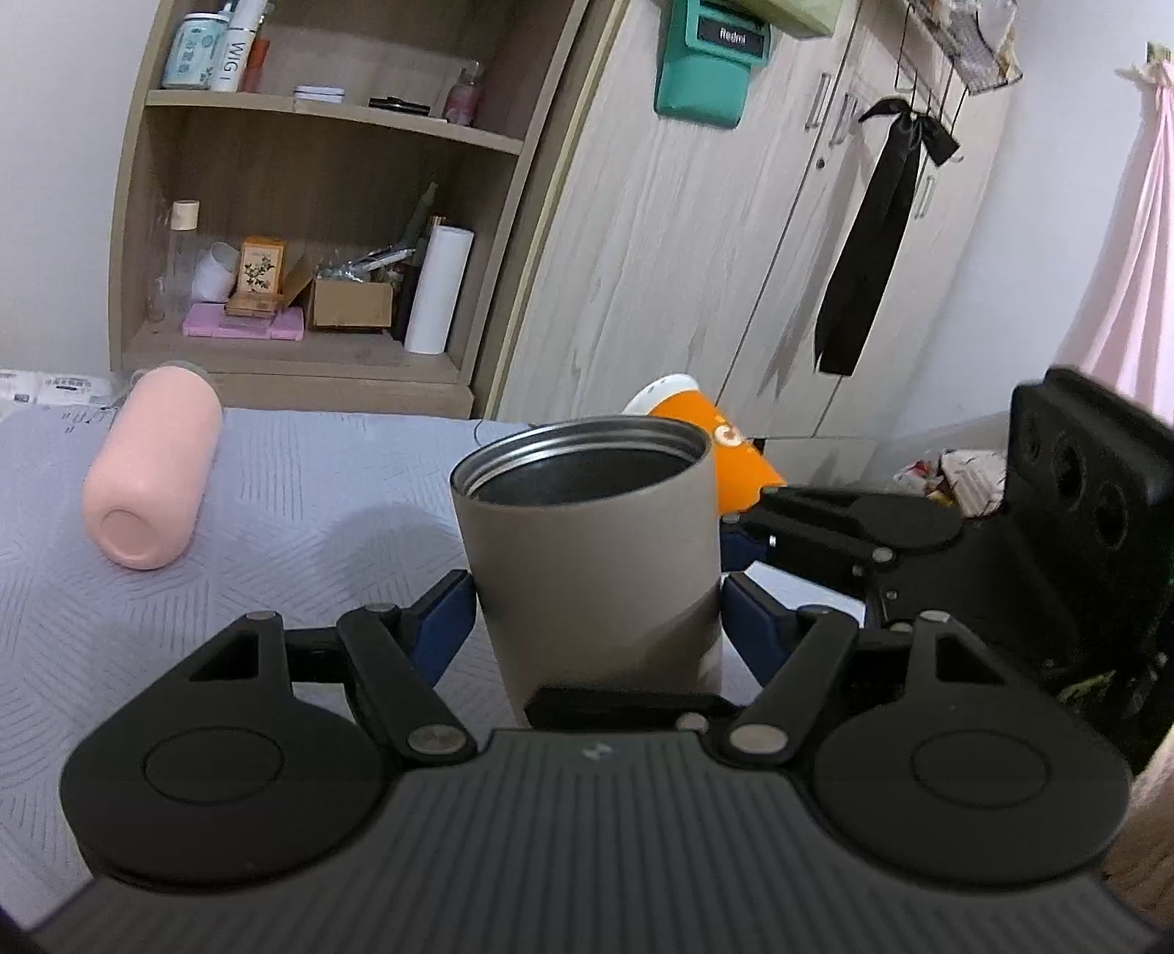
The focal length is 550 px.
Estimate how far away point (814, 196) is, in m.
0.739
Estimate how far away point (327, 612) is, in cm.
21.7
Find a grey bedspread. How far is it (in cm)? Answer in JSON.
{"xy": [309, 514], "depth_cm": 26.5}
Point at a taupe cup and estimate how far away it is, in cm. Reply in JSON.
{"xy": [591, 558], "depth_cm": 11.3}
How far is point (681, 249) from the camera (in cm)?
68.8
